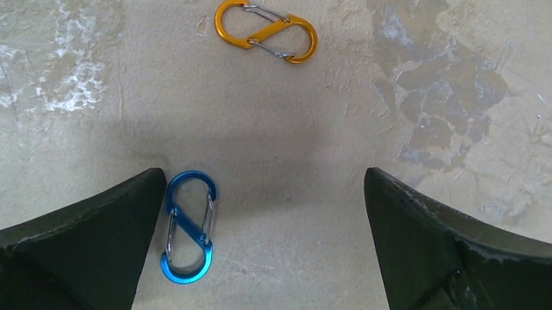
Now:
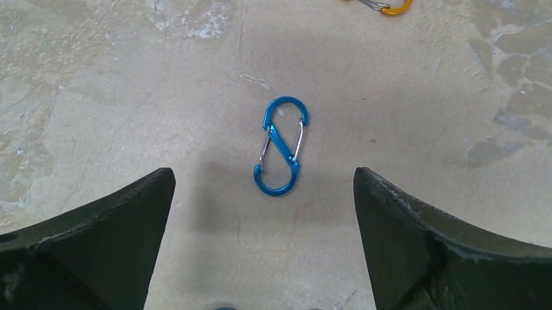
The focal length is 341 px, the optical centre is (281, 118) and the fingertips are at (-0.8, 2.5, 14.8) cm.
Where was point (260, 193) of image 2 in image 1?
[171, 283]
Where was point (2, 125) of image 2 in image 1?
out of view
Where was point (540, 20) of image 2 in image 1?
[433, 54]
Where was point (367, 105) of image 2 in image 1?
[279, 164]
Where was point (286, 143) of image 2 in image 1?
[194, 224]
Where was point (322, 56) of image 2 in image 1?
[225, 116]
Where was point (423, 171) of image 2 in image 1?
[339, 220]
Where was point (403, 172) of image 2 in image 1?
[320, 225]
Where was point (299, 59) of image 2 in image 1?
[199, 123]
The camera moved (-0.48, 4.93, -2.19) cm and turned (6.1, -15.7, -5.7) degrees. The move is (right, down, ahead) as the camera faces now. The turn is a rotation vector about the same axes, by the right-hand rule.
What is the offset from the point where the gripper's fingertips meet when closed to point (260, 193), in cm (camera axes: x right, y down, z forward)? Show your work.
Same point in image 1: (171, 283)
Lens distortion: small
With the camera's turn undone = (171, 283) rotated by (-6.1, 15.7, 5.7) degrees = (247, 312)
Disparity in y = 312 - 193 = 119 px
Pixels from centre = 312 - 118 = 194 px
Depth = (focal length × move down - pixels from centre × move ahead) / disparity = (341 × 4.93 - 194 × (-2.19)) / 119 = (1681.13 - (-424.86)) / 119 = 2105.99 / 119 = 17.7 cm
Right of the camera = (x - centre x) × depth / focal length = (260 - 281) × 17.7 / 341 = -1.1 cm
Down from the camera = (y - centre y) × depth / focal length = (193 - 118) × 17.7 / 341 = 3.9 cm
From the fingertips = (right, down, depth) - fingertips = (-1.1, 3.9, 17.7) - (-0.8, 2.5, 14.8) = (-0.3, 1.4, 2.9) cm
Between the fingers? no
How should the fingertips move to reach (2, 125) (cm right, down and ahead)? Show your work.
Same point in image 1: out of view, so can't triangulate
Estimated depth ≈ 17.5 cm
Right of the camera ≈ -14.6 cm
Down from the camera ≈ 0.4 cm
From the fingertips = (right, down, depth) - fingertips = (-14.6, 0.4, 17.5) - (-0.8, 2.5, 14.8) = (-13.8, -2.1, 2.7) cm
Between the fingers? no
